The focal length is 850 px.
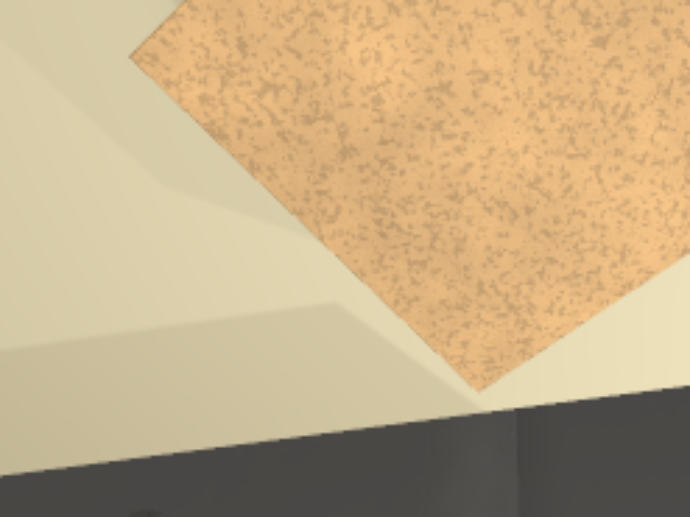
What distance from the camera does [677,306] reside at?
0.434 metres

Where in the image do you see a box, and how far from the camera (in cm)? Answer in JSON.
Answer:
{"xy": [495, 68], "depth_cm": 30.8}

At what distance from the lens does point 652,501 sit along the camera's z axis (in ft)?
2.532

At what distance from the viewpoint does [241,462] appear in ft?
3.316

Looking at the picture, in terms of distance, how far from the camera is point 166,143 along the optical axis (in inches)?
17.34
